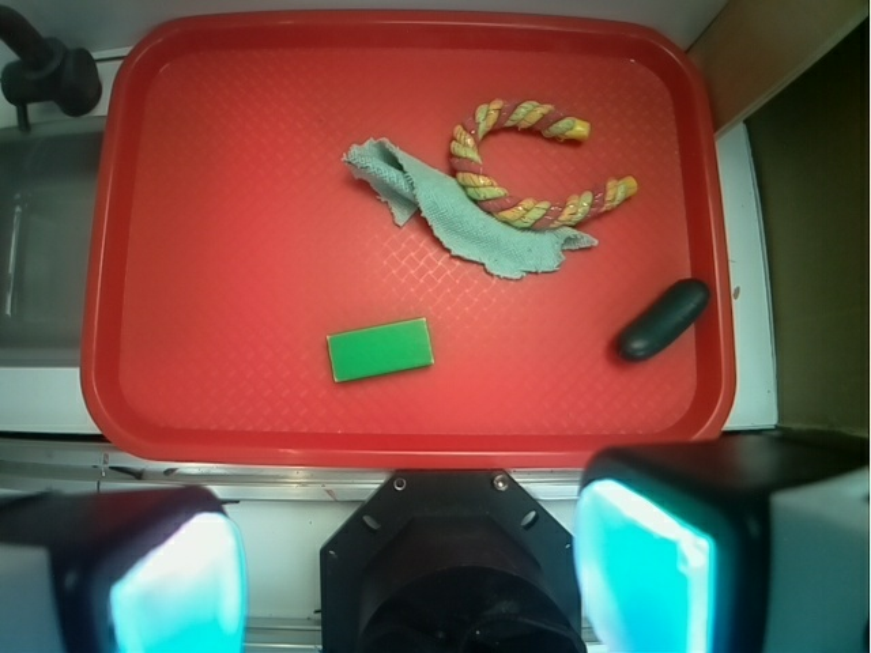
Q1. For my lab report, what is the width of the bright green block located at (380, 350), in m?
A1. Roughly 0.030 metres.

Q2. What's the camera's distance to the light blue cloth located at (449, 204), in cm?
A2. Roughly 28.3 centimetres.

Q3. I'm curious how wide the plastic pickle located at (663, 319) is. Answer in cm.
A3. Roughly 2.6 centimetres.

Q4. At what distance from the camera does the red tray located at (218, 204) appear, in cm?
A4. Roughly 29.5 centimetres.

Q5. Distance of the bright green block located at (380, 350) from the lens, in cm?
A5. Roughly 27.9 centimetres.

